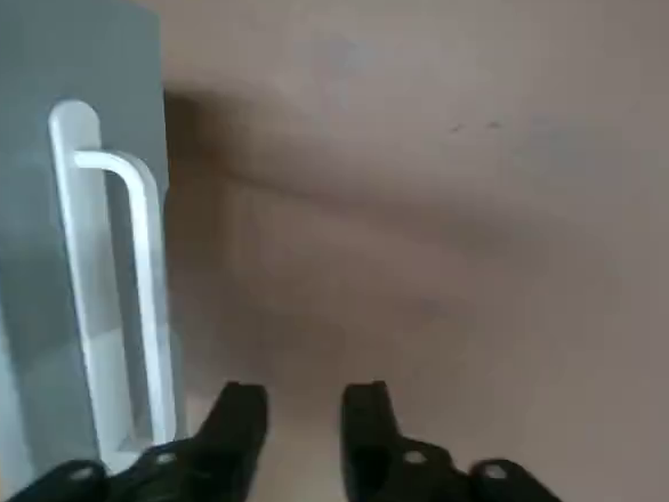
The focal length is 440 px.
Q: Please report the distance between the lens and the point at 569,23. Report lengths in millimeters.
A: 379mm
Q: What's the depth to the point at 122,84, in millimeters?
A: 227mm
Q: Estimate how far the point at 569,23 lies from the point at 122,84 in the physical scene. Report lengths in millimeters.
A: 360mm
